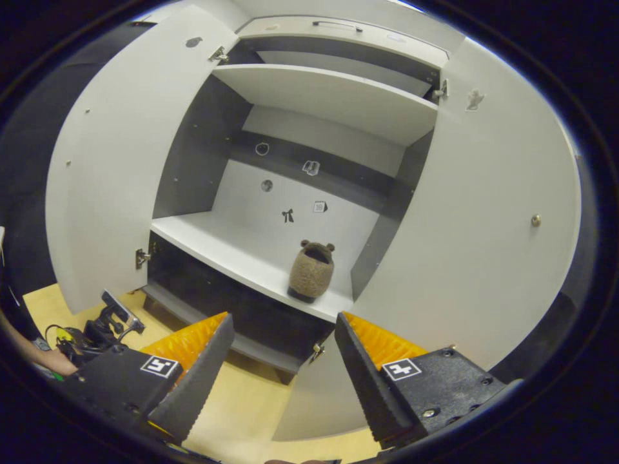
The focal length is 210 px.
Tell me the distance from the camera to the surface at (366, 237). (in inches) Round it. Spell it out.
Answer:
Twenty-three inches
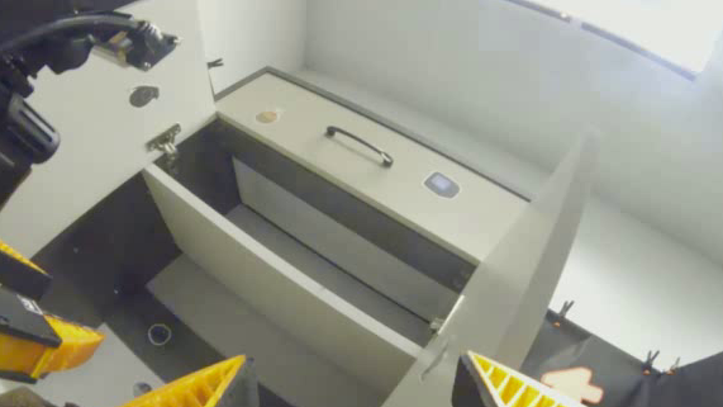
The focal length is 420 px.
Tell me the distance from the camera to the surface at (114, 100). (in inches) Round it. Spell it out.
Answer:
Seventeen inches
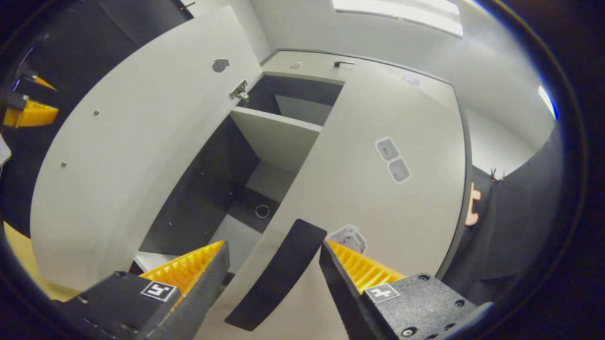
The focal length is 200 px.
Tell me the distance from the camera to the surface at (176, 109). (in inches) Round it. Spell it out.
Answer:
Eleven inches
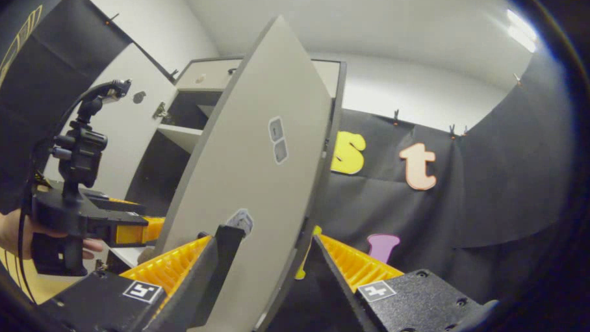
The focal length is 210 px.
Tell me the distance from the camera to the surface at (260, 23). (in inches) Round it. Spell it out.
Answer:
Fifty-six inches
